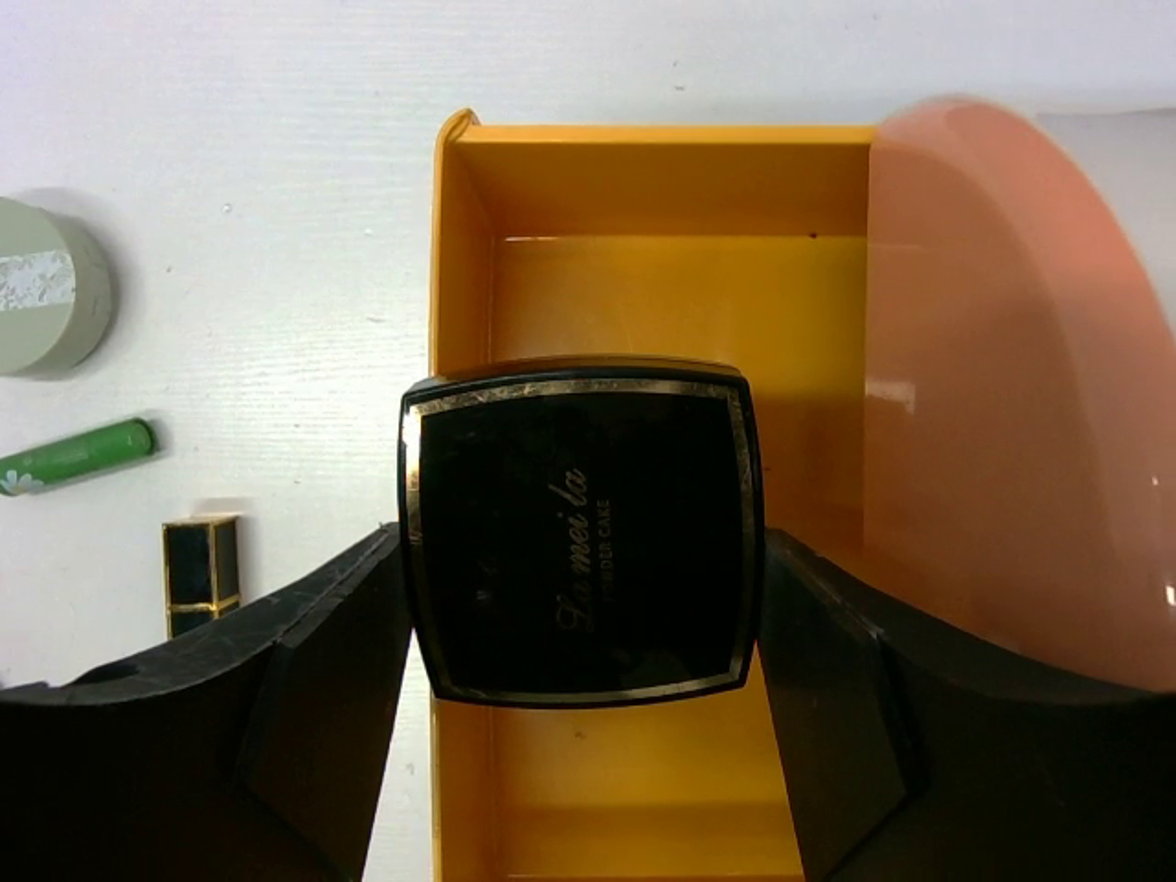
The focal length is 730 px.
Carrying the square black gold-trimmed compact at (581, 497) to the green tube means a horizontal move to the left in the frame.
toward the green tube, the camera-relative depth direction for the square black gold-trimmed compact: farther
